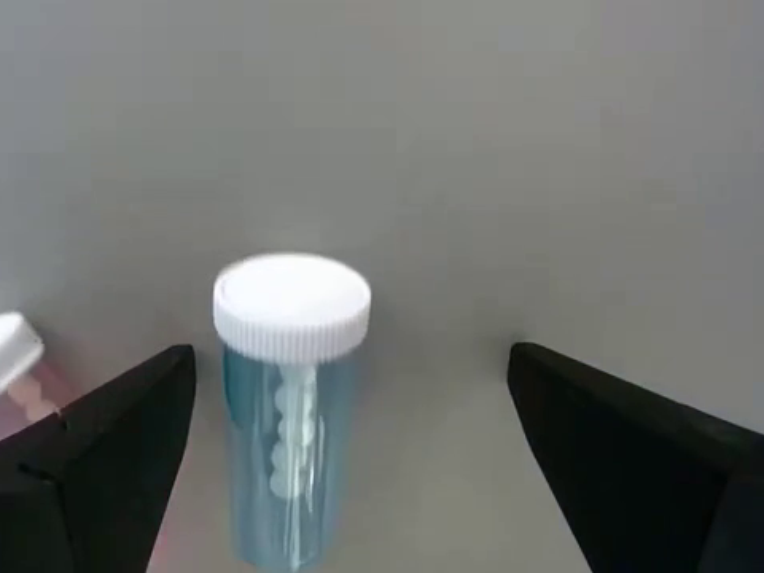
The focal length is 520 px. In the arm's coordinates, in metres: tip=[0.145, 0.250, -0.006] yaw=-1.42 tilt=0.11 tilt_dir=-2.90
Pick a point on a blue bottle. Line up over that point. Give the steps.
Blue bottle: pixel (290, 296)
Going straight down, the gripper lands at: (366, 370)
Offset right in the image ≈ -0.014 m
Offset up in the image ≈ 0.024 m
Image right, in the arm's axes = (cos(yaw), sin(yaw)) = (cos(-1.42), sin(-1.42)) = (0.150, -0.989)
Image up, in the arm's axes = (-sin(yaw), cos(yaw)) = (0.989, 0.150)
Move = offset right · image right + offset up · image up = -0.014 · (0.150, -0.989) + 0.024 · (0.989, 0.150) = (0.022, 0.017) m
New position = tip + move = (0.145, 0.250) + (0.022, 0.017) = (0.167, 0.267) m
Length of the move = √(0.022² + 0.017²) = 0.028 m
Lined up before moving (within 0.02 m)? 0.028 ≥ 0.02, so no
